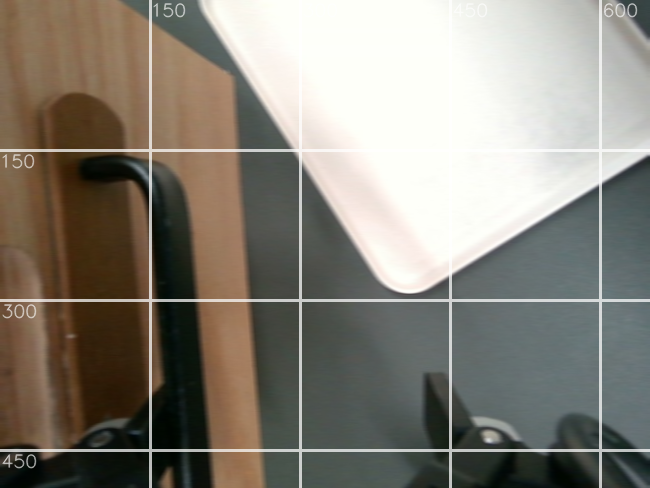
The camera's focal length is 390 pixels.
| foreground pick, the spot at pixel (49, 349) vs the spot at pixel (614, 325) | spot at pixel (49, 349) |
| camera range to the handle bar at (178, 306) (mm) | 121 |
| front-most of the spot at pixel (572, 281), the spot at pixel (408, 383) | spot at pixel (572, 281) |
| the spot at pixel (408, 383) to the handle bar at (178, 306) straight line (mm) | 298 |
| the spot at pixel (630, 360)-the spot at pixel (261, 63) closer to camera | spot at pixel (630, 360) |
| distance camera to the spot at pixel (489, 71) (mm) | 325 |
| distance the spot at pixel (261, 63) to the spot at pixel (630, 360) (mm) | 420 |
